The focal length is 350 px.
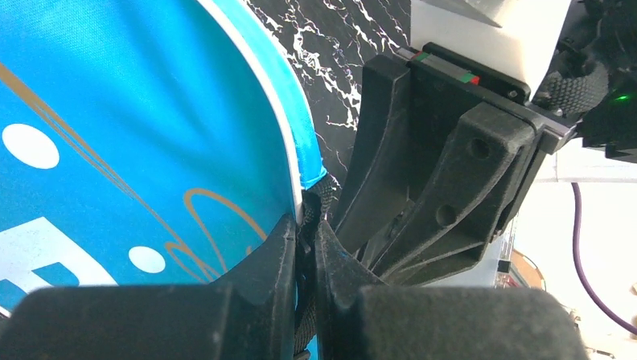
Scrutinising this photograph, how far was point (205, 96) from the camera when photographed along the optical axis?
12.6cm

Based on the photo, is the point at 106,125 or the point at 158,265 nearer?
the point at 106,125

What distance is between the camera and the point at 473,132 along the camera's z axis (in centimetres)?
12.4

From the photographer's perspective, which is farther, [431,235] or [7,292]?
[7,292]

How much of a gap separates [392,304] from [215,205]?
132 mm

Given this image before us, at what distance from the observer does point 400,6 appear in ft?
1.884

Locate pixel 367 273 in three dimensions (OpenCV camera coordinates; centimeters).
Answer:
(1.1, 2.2, 8.3)

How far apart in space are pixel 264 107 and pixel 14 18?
0.091m

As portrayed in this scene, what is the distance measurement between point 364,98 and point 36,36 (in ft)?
0.423

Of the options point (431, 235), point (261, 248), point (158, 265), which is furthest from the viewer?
point (158, 265)

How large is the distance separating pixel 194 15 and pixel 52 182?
10.9cm

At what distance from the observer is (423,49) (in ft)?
0.504

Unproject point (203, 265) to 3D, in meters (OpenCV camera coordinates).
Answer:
(-0.059, 0.044, 0.177)

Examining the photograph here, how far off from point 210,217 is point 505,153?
0.122m

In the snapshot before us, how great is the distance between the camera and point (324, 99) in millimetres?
449

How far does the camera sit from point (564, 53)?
167 mm

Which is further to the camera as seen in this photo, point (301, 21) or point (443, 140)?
point (301, 21)

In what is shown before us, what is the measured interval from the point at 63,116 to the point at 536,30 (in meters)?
0.180

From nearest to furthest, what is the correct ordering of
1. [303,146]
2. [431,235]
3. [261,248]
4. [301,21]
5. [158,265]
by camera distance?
[261,248], [303,146], [431,235], [158,265], [301,21]

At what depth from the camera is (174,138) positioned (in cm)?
13.9

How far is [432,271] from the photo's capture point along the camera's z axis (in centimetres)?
18.9

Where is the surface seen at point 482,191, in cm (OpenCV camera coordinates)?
(6.1, 0.4, 13.1)

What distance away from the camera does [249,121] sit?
12.7 cm
